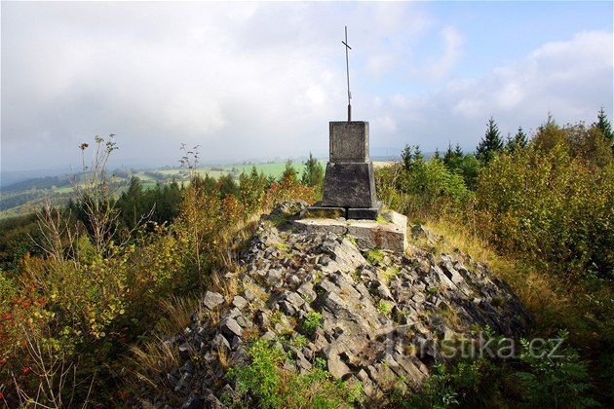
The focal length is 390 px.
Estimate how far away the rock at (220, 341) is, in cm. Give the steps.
Edge pixels: (212, 343), (229, 343)
Actual size ≈ 19.6 cm
Size in the image = 229 - 212 = 17 px
Distance from the camera = focal length · actual size / size in the image = 390 · 19.6 / 17 = 449.6 cm
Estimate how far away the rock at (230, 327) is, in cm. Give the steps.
Edge pixels: (221, 328), (242, 328)
Actual size ≈ 23.9 cm
Size in the image = 242 - 221 = 21 px
Distance from the camera = focal length · actual size / size in the image = 390 · 23.9 / 21 = 443.9 cm
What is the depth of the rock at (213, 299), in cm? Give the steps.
Edge pixels: (202, 300), (224, 300)
Actual size ≈ 28.9 cm
Size in the image = 224 - 202 = 22 px
Distance from the camera = focal length · actual size / size in the image = 390 · 28.9 / 22 = 512.3 cm
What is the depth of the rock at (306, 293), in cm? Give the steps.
Edge pixels: (301, 284), (315, 299)
Actual size ≈ 28.0 cm
Size in the image = √((315 - 301)² + (299 - 284)²) = 21 px
Distance from the camera = focal length · actual size / size in the image = 390 · 28.0 / 21 = 520.0 cm
